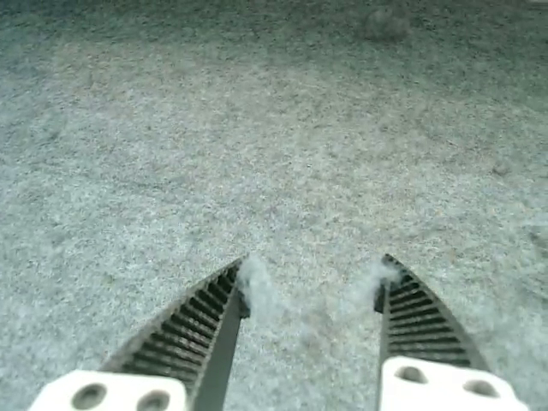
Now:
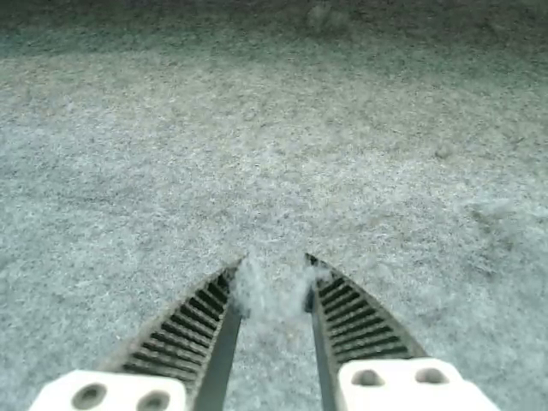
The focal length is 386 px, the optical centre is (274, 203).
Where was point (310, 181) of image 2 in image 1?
[361, 186]
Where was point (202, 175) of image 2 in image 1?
[254, 171]
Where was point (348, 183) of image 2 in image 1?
[401, 192]
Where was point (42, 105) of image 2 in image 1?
[103, 90]
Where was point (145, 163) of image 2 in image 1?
[198, 154]
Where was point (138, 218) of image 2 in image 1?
[189, 208]
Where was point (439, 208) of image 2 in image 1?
[495, 227]
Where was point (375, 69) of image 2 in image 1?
[434, 79]
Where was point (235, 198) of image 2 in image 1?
[285, 197]
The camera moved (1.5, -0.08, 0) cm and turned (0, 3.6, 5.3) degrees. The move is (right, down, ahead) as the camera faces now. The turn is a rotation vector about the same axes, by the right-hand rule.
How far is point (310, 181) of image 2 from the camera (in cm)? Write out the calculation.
Same point in image 1: (361, 186)
Lens distortion: small
Corrected for the turn = (361, 186) rotated by (0, -3.6, -5.3) degrees = (334, 179)
Disparity in x = 334 - 310 = 24 px
Pixels from centre = 334 - 274 = 60 px
Depth = (focal length · move right - pixels from centre · move ahead) / disparity = (386 · 1.5 - 60 · 0) / 24 = (579 - 0) / 24 = 579 / 24 = 24.1 cm
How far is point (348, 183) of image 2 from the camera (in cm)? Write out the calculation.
Same point in image 1: (401, 192)
Lens distortion: small
Corrected for the turn = (401, 192) rotated by (0, -3.6, -5.3) degrees = (373, 182)
Disparity in x = 373 - 348 = 25 px
Pixels from centre = 373 - 274 = 99 px
Depth = (focal length · move right - pixels from centre · move ahead) / disparity = (386 · 1.5 - 99 · 0) / 25 = (579 - 0) / 25 = 579 / 25 = 23.2 cm
